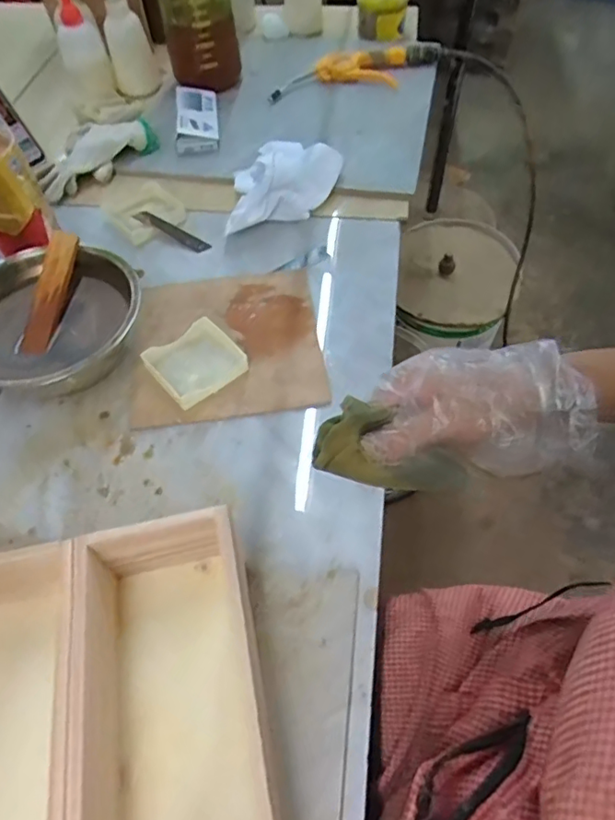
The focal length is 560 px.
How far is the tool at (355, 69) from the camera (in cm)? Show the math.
Edges: (269, 101), (440, 46)
Physical size parallel to the image plane: about 26.1 cm
Size in pixels = sqrt((440 - 269)^2 + (101 - 46)^2) = 180 px
Depth = focal length * physical size / size in pixels = 560 * 26.1 / 180 = 81.2 cm
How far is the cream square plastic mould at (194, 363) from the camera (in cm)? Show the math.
Edges: (160, 385), (231, 338)
Physical size parallel to the image plane: about 7.9 cm
Size in pixels = sqrt((231 - 160)^2 + (385 - 338)^2) = 85 px
Depth = focal length * physical size / size in pixels = 560 * 7.9 / 85 = 52.0 cm
